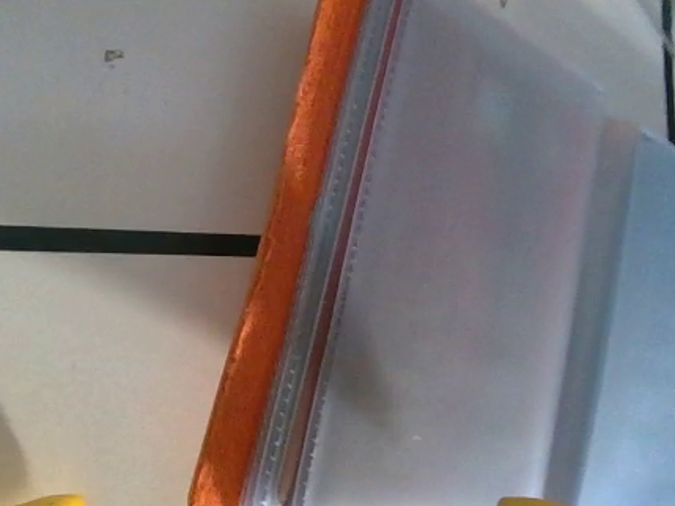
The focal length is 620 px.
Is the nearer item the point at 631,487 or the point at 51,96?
the point at 51,96

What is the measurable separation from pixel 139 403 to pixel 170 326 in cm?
1.4

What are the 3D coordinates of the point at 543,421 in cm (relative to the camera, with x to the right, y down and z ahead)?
(3.8, 3.2, 11.8)

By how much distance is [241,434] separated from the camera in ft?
0.279

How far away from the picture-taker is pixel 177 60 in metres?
0.109

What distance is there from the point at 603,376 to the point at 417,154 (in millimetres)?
65

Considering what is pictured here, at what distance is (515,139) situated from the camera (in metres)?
0.119

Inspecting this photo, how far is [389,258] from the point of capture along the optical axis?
9.9 centimetres

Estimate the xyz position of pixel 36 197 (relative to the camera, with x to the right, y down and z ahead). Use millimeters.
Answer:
(-48, -9, 95)

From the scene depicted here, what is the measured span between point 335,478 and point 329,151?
0.160 ft

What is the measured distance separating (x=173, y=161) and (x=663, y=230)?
108mm

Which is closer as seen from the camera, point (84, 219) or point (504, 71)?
point (84, 219)

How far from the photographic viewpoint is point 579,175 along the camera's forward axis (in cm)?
13.1

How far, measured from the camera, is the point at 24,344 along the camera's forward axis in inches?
3.62

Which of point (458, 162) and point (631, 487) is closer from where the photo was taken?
point (458, 162)

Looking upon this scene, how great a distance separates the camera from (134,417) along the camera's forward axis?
9.9 cm

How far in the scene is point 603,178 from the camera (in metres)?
0.136

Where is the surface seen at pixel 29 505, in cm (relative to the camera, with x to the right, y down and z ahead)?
(-4.3, 3.5, 8.0)

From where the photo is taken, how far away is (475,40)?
11.5cm

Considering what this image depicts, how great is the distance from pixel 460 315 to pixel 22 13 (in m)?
0.086

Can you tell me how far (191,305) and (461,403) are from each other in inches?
1.92
